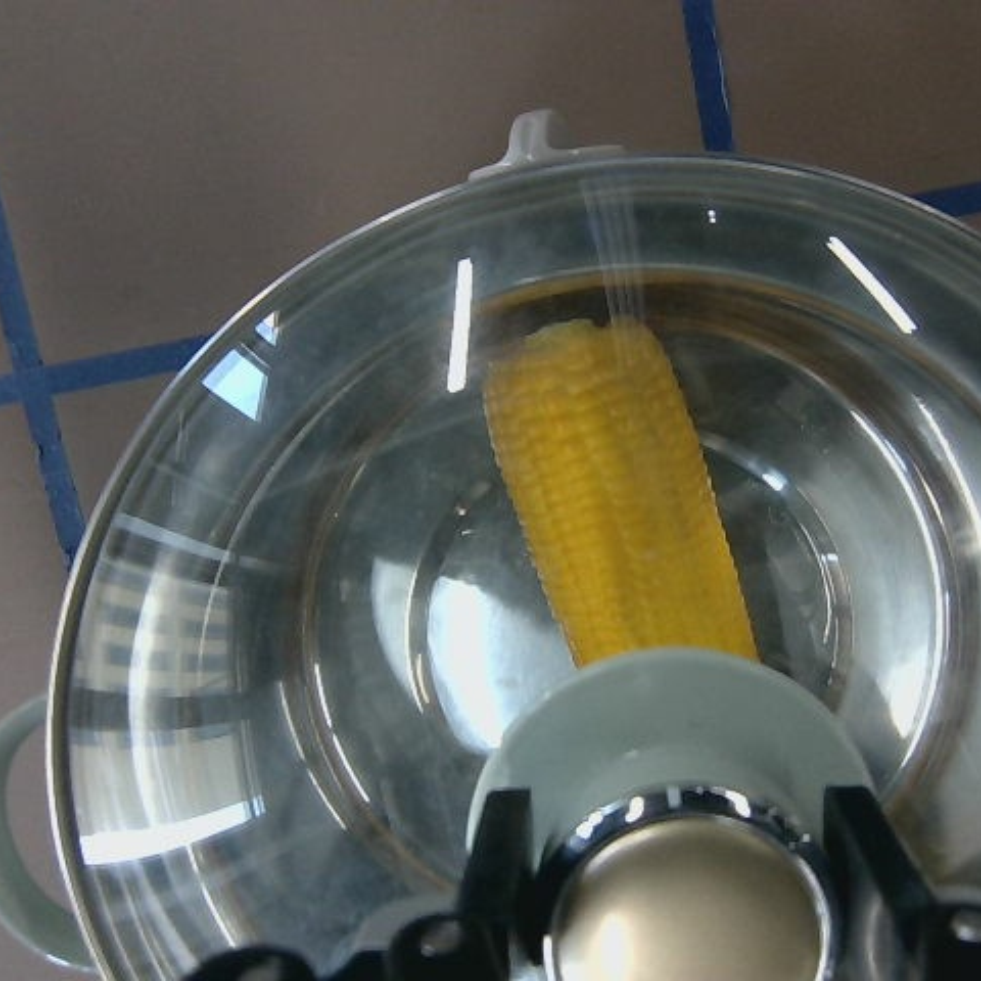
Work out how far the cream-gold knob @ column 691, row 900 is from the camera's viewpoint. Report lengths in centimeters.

13.2 centimetres

